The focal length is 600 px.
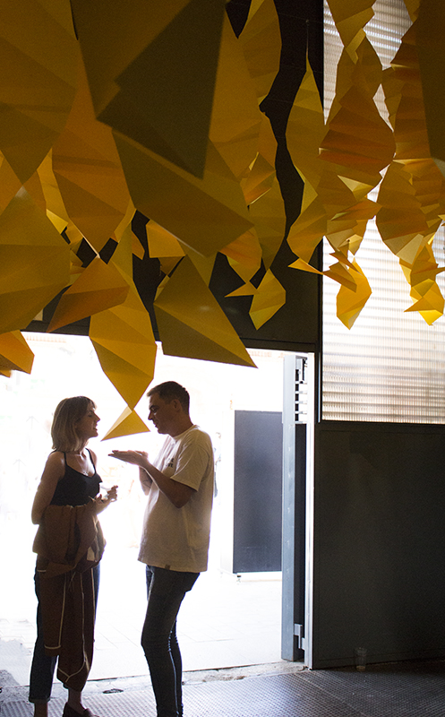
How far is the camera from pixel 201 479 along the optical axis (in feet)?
8.56

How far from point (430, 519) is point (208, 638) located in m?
1.72

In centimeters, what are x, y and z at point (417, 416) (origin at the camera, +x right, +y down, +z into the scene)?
(123, 36, 381)

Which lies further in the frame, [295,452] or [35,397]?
[35,397]

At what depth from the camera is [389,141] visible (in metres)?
0.26

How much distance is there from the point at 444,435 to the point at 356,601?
1.17 meters

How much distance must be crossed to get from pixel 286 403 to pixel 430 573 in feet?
4.40

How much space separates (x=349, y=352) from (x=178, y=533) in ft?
5.57

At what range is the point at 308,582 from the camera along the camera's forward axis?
11.3 feet

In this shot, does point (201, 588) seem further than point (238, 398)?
No

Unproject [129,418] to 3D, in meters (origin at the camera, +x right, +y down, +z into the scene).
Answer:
(-0.03, 0.02, 0.21)

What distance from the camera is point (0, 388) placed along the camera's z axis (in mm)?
7027

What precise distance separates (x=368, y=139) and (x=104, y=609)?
203 inches

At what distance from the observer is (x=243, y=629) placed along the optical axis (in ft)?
14.4

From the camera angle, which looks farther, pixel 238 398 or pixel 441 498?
pixel 238 398

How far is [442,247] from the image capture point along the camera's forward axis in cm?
386

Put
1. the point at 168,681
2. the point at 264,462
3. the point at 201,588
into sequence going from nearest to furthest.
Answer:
1. the point at 168,681
2. the point at 201,588
3. the point at 264,462

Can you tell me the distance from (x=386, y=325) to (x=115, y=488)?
1.97 meters

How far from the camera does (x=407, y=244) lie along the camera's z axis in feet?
1.02

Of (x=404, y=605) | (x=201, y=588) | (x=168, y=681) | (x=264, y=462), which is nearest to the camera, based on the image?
(x=168, y=681)

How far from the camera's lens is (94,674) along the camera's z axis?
3270mm

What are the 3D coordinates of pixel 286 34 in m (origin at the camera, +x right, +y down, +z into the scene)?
(0.38, -1.92, 3.58)

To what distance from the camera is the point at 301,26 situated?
3652 mm
